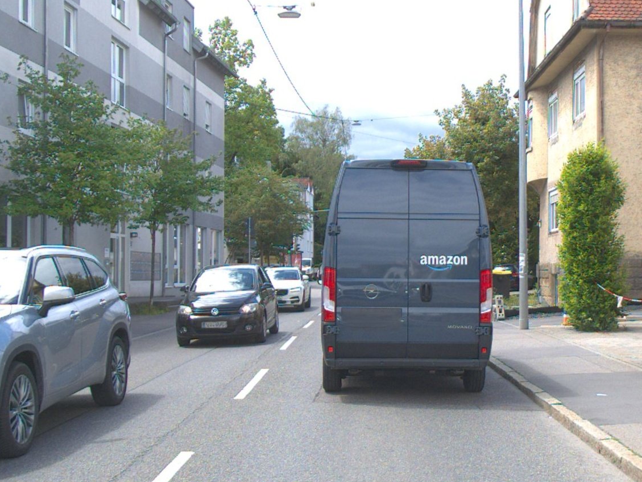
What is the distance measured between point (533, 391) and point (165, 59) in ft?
98.1

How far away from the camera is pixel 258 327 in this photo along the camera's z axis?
18.3 m

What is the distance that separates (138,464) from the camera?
726cm

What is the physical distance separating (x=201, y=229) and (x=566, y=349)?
30.1m

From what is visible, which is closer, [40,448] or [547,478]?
[547,478]

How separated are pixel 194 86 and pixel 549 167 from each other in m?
17.4

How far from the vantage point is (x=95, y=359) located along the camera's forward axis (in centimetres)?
972

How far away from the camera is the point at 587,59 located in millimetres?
27577

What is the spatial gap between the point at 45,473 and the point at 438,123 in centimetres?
3531

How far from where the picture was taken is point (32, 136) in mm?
26733

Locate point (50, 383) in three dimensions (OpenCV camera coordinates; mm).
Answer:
(-2405, 1211, 8390)

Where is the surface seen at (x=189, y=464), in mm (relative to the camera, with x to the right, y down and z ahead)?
(-1023, 1656, 7215)

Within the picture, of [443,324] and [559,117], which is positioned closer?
[443,324]

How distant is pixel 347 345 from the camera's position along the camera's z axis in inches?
409

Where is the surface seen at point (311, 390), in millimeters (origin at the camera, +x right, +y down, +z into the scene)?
(-113, 1826, 11831)

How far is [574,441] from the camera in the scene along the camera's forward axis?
26.8 ft

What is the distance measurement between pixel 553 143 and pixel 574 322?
1430 centimetres

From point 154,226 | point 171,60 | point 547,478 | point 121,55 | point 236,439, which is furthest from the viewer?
point 171,60

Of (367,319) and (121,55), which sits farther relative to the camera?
(121,55)

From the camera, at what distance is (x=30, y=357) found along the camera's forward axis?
8187mm

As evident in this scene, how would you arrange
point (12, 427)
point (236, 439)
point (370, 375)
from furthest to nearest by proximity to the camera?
1. point (370, 375)
2. point (236, 439)
3. point (12, 427)

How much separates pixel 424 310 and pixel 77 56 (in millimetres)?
22053

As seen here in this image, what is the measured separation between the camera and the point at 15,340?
25.3ft
